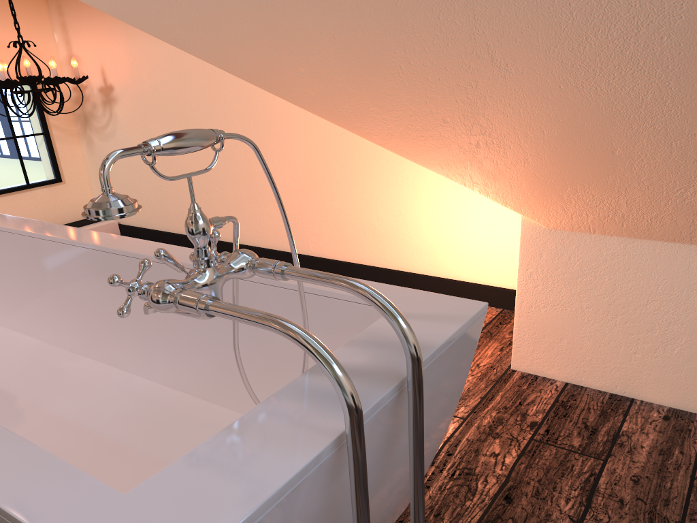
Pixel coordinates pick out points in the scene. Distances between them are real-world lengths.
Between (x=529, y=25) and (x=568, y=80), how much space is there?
17 centimetres

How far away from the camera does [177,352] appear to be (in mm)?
1599

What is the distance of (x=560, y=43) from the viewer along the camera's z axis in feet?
4.36

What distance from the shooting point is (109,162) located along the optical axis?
735 mm

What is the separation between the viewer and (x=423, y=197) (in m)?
2.77

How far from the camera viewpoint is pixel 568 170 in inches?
65.3

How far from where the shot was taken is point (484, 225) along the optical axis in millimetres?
2651

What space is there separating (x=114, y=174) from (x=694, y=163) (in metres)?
3.52

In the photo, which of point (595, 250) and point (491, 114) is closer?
point (491, 114)

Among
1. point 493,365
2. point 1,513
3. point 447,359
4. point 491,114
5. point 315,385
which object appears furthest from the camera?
point 493,365

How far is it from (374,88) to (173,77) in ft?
6.81

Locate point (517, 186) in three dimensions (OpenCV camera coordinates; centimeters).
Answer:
(51, -30, 181)

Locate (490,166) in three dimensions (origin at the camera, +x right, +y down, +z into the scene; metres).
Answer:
(0.42, -0.35, 1.78)

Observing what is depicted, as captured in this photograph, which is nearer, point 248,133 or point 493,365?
point 493,365

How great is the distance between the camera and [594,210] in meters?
1.76

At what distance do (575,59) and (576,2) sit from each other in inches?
5.6

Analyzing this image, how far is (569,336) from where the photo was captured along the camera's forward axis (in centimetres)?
204

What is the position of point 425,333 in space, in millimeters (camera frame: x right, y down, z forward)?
(132, 81, 1027)

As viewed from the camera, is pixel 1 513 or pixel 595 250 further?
pixel 595 250

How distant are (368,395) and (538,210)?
1226 millimetres

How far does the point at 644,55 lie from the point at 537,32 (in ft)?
0.74

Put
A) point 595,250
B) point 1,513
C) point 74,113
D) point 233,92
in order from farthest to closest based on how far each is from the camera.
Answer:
1. point 74,113
2. point 233,92
3. point 595,250
4. point 1,513

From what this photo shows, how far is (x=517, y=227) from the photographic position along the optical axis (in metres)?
2.57
